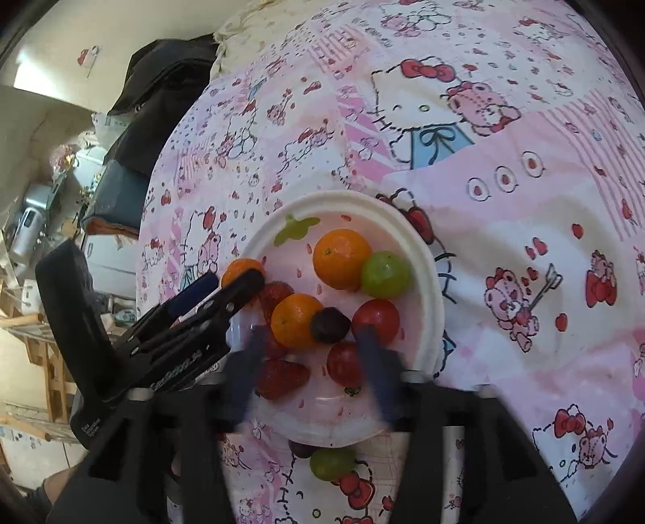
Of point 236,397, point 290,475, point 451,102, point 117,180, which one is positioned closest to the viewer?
point 236,397

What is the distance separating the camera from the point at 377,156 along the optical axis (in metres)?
0.167

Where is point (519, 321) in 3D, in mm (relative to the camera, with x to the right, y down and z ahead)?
(116, 30, 102)

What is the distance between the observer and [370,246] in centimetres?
16.8

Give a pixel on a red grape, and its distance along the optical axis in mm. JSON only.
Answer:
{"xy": [343, 365], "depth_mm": 155}

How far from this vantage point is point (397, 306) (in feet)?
0.501

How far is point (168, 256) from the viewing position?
0.352 meters

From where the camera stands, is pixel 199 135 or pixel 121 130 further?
pixel 121 130

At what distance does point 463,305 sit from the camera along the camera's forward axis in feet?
0.423

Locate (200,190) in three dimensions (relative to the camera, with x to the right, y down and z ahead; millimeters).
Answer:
(-183, -126, 363)

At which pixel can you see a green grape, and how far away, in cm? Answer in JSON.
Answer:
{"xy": [333, 464], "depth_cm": 13.7}

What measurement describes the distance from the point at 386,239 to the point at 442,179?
0.057m

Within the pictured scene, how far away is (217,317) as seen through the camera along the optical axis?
0.132 metres

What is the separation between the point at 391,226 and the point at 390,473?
0.178 metres

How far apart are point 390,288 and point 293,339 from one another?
0.259ft

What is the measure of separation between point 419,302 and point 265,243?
151mm

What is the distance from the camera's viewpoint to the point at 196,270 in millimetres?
290

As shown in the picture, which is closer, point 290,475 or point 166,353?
point 166,353

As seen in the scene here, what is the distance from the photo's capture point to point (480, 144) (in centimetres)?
12.2

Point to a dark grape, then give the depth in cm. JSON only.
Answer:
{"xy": [331, 325], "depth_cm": 15.9}
